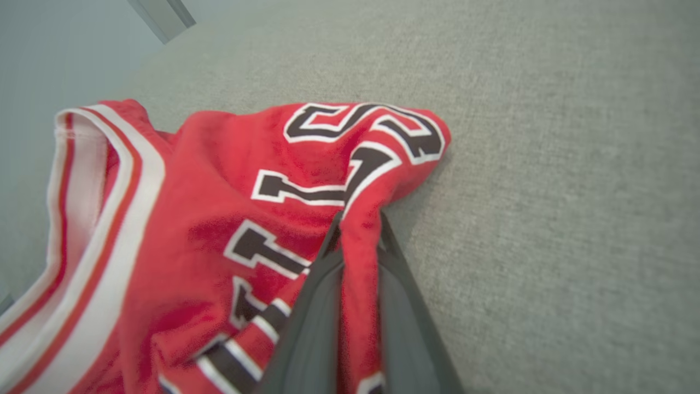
Which has the larger distance to the camera, the surface at (585, 82) or the surface at (642, 318)?
Answer: Looks like the surface at (585, 82).
Find the depth of the surface at (325, 44). Give it in millimeters. Roughly is fine.
Answer: I'd estimate 205 millimeters.
In the actual world, the surface at (642, 318) is how far from the surface at (595, 226), in millimeters? Roughly is fine.
Answer: 27 millimeters or so.
